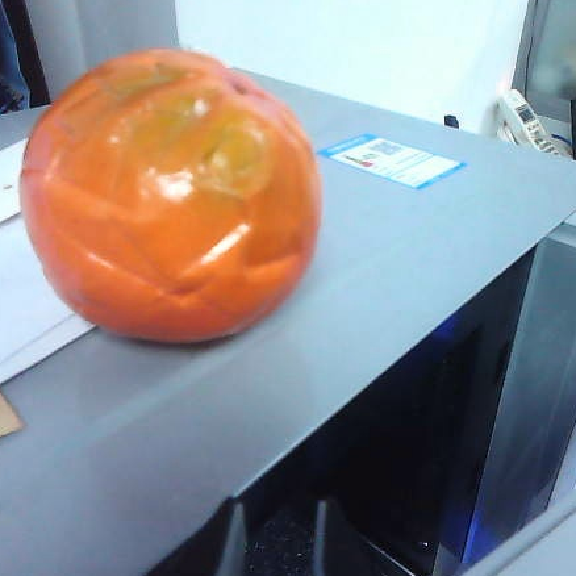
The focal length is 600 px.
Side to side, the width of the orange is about eight centimetres.
